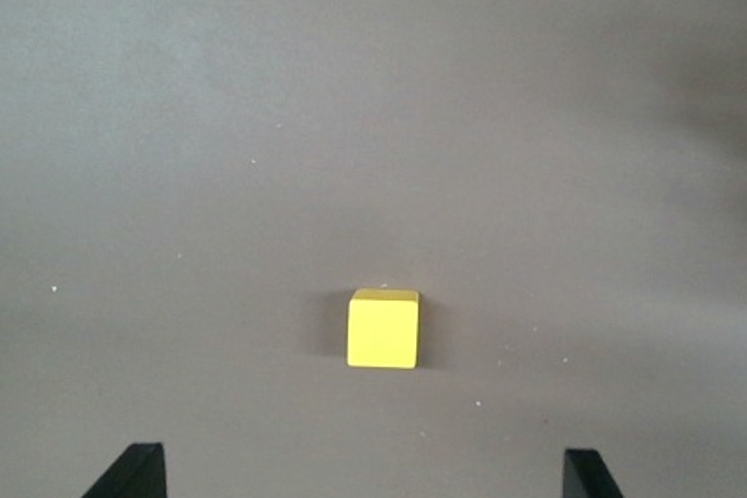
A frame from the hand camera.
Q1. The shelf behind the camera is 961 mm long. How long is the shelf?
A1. The shelf is 961 mm long.

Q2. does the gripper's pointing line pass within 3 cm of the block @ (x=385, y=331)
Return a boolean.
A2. False

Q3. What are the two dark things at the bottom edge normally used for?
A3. They are normally used for gripping and picking up objects.

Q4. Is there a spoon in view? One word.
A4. No

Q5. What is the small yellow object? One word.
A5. Cube

